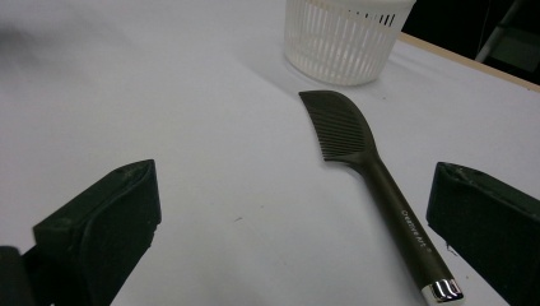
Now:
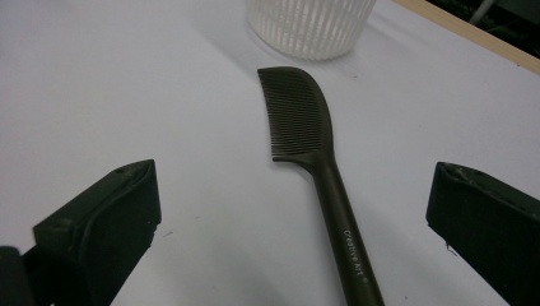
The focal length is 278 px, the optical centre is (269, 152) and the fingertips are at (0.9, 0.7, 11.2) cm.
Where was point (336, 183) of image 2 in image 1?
[385, 175]
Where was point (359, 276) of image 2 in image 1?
[423, 246]
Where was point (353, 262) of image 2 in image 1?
[415, 236]
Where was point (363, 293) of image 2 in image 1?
[428, 261]
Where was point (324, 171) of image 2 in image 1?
[372, 167]
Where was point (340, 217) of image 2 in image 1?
[394, 202]
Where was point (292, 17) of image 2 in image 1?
[322, 53]
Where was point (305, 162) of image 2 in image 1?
[352, 161]
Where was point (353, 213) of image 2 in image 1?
[405, 198]
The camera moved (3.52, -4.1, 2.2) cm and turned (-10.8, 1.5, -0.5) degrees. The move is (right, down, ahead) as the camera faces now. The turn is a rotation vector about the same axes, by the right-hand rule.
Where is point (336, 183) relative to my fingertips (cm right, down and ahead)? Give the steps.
In image 1: (385, 175)
Lens distortion: small
Corrected for the turn = (385, 175) rotated by (10.8, -1.5, 0.5) degrees = (377, 123)
Disparity in y = 123 - 183 = -60 px
Pixels from centre = 123 - 152 = -29 px
Depth = (focal length * move down - pixels from centre * move ahead) / disparity = (278 * (-4.1) - (-29) * 2.2) / (-60) = (-1139.8 - (-63.8)) / (-60) = -1076 / (-60) = 17.9 cm
Right of the camera = (x - centre x) * depth / focal length = (336 - 269) * 17.9 / 278 = 4.3 cm
Down from the camera = (y - centre y) * depth / focal length = (183 - 152) * 17.9 / 278 = 2.0 cm
Offset = (right, down, depth) - fingertips = (4.3, 2.0, 17.9) - (0.9, 0.7, 11.2) = (3.4, 1.3, 6.7) cm
Is that point where the fingertips would close? no
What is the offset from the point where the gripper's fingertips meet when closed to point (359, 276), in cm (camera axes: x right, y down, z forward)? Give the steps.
In image 1: (423, 246)
Lens distortion: small
Corrected for the turn = (423, 246) rotated by (10.8, -1.5, 0.5) degrees = (407, 191)
Disparity in y = 191 - 276 = -85 px
Pixels from centre = 191 - 152 = 39 px
Depth = (focal length * move down - pixels from centre * move ahead) / disparity = (278 * (-4.1) - 39 * 2.2) / (-85) = (-1139.8 - 85.8) / (-85) = -1225.6 / (-85) = 14.4 cm
Right of the camera = (x - centre x) * depth / focal length = (359 - 269) * 14.4 / 278 = 4.7 cm
Down from the camera = (y - centre y) * depth / focal length = (276 - 152) * 14.4 / 278 = 6.4 cm
Offset = (right, down, depth) - fingertips = (4.7, 6.4, 14.4) - (0.9, 0.7, 11.2) = (3.8, 5.7, 3.2) cm
Is that point where the fingertips would close? no
